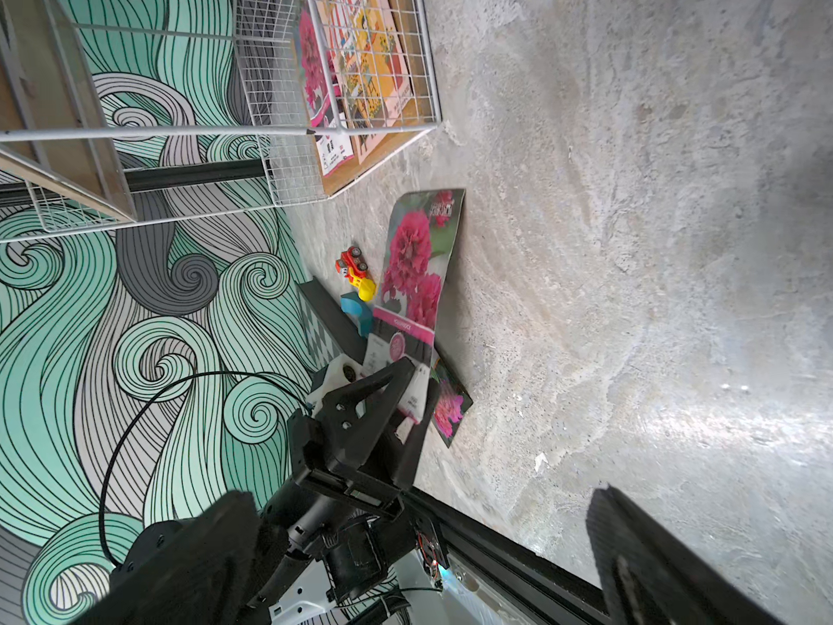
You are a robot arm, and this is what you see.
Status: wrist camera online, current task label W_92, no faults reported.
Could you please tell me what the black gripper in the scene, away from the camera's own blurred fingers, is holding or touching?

A packet with pink flowers on it

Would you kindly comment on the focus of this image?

The scene is mostly sharp, but the dark gripper fingers nearest the camera are blurred.

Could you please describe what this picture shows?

A black robotic gripper is at work on a grey, concrete-look surface with flower-pictured packets, a small red and yellow toy, white wire baskets and a green and grey swirl-patterned backdrop.

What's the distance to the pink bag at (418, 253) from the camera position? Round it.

Roughly 12 in

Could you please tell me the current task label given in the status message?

W_92

